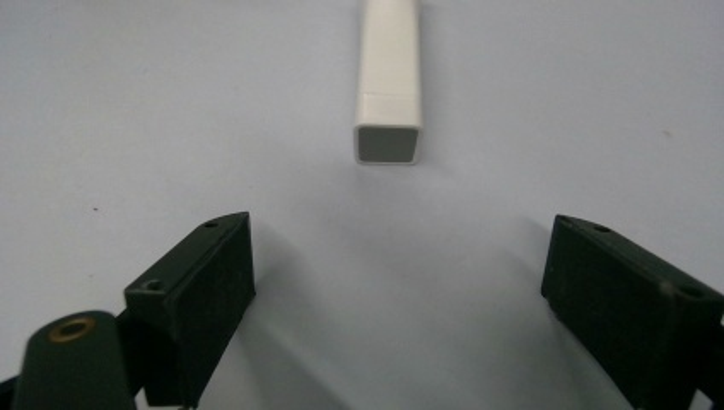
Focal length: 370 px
[request] Quick one: depth of the surface at (43, 89) in inches?
[reply] Approximately 5.5 inches.
[request] What's the camera depth reading for the surface at (427, 216) in inches?
[reply] Approximately 4.4 inches.
[request] The surface at (526, 50) closer than the surface at (325, 163)?
[reply] No.
[request] what depth is the surface at (135, 226) at
Give it in inches.
[reply] Approximately 4.4 inches.
[request] Please tell me the depth of the surface at (504, 385) as seen from the camera. Give it in inches.
[reply] Approximately 3.6 inches.
[request] Give me the depth of the surface at (648, 325). Give it in inches.
[reply] Approximately 2.4 inches.
[request] Report the point-to-point distance between the surface at (325, 163) and the surface at (648, 325). Give it in inches.
[reply] Approximately 3.6 inches.
[request] How far does the surface at (504, 385) sit from the surface at (135, 226) in inches?
[reply] Approximately 4.4 inches.
